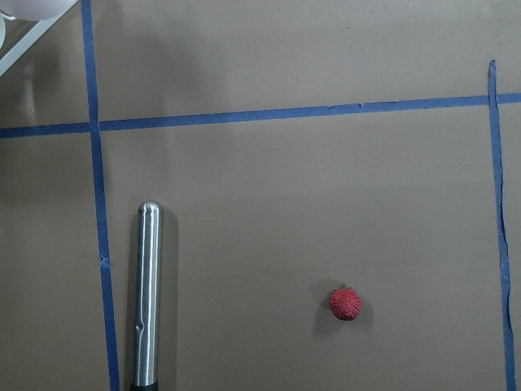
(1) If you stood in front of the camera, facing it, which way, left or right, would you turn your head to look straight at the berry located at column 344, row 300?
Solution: left
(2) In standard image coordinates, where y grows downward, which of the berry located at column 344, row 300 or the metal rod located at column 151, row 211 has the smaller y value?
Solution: the metal rod
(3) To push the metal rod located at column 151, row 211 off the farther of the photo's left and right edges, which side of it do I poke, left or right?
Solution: left
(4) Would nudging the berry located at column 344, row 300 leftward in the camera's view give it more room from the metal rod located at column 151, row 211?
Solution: no
